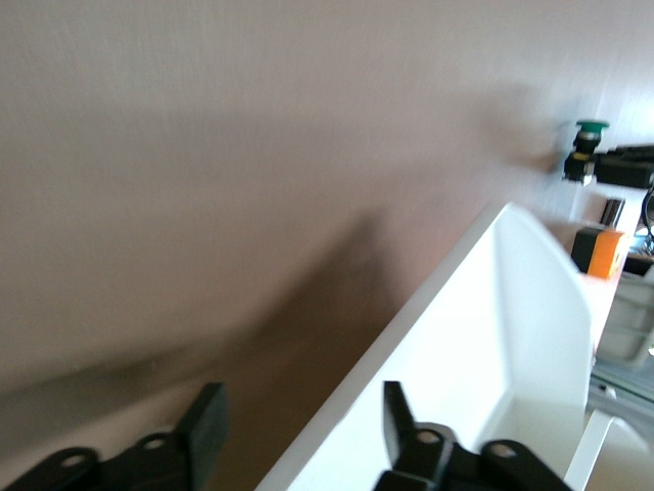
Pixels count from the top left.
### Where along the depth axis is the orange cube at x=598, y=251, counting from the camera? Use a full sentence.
The distance from the camera to the orange cube at x=598, y=251 comes out to 67.8 centimeters.

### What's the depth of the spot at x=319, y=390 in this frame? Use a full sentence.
The picture puts the spot at x=319, y=390 at a depth of 29.0 centimeters.

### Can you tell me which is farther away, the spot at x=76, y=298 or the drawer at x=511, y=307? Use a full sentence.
In this photo, of the spot at x=76, y=298 and the drawer at x=511, y=307, the more distant one is the drawer at x=511, y=307.

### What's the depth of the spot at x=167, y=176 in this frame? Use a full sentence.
The spot at x=167, y=176 is at a depth of 17.2 centimeters.

